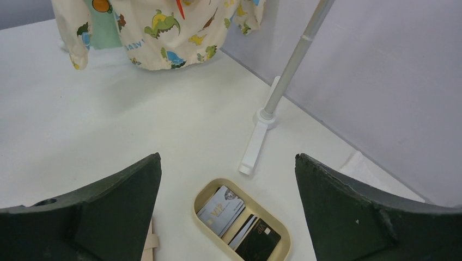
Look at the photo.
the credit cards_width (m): 0.080
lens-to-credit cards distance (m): 0.446
